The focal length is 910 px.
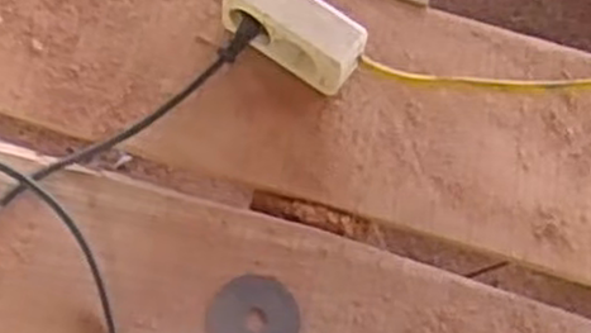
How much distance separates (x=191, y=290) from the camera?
0.64 m

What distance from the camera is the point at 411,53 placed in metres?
0.74

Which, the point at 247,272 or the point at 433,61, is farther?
the point at 433,61

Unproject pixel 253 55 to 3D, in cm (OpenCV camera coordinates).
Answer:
(-3.3, -8.7, 70.7)

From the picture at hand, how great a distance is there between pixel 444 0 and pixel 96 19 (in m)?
1.31

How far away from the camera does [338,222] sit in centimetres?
67.5

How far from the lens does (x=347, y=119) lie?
70.3 cm

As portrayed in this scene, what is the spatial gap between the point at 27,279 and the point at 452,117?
0.34 m

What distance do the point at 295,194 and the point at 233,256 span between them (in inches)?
2.64

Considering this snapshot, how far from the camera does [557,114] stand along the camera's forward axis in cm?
73.6

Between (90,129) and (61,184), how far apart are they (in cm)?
5.1

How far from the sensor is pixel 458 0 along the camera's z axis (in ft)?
6.28

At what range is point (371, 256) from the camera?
0.67 m

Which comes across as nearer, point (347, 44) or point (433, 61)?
point (347, 44)

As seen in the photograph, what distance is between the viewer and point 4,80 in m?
0.68

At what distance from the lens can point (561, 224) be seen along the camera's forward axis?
0.70 meters

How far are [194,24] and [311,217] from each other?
0.597 feet

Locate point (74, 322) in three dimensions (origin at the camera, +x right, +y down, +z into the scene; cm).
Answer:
(-14.9, 10.5, 61.4)

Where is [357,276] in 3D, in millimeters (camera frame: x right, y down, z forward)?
(44, 79, 659)

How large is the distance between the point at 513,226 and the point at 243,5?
0.856 ft

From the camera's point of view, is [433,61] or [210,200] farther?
[433,61]
